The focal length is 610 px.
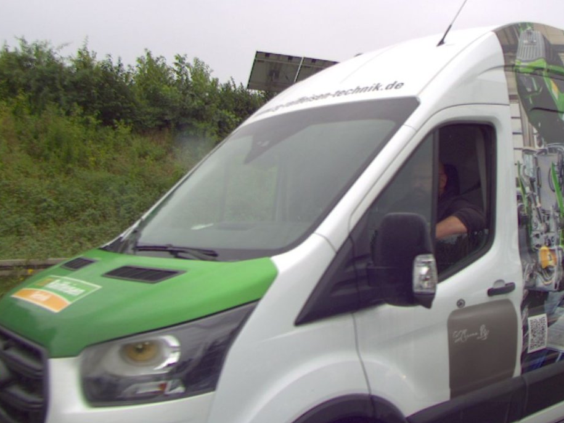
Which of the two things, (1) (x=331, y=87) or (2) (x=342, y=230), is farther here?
(1) (x=331, y=87)

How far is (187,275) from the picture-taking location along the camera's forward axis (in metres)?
2.52

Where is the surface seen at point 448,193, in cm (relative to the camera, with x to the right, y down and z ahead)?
(91, -9, 328)

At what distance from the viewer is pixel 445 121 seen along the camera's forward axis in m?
2.85

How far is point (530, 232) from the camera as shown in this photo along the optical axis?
3.17 metres

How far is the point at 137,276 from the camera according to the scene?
8.55 ft

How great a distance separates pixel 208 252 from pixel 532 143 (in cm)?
181

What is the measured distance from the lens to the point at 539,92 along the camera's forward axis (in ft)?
10.7

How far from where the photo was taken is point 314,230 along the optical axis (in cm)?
252

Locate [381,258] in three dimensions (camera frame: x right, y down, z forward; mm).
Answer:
(397, 179, 2399)

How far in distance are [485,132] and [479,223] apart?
0.68m

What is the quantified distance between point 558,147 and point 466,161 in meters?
0.51

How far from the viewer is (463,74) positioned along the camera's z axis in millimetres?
2994

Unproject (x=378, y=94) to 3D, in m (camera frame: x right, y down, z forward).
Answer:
(0.51, -0.59, 3.22)

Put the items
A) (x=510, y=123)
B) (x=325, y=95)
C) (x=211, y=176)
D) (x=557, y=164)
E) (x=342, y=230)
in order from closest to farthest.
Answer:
(x=342, y=230), (x=510, y=123), (x=557, y=164), (x=325, y=95), (x=211, y=176)

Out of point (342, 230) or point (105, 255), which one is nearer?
point (342, 230)

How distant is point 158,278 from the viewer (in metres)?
2.50

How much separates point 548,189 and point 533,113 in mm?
420

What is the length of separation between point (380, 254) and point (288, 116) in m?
1.55

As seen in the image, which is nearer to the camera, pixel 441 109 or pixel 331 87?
pixel 441 109

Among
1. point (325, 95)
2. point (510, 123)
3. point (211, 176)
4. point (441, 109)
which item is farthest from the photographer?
point (211, 176)

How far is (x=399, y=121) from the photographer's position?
2.93 metres

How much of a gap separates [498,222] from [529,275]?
0.36m
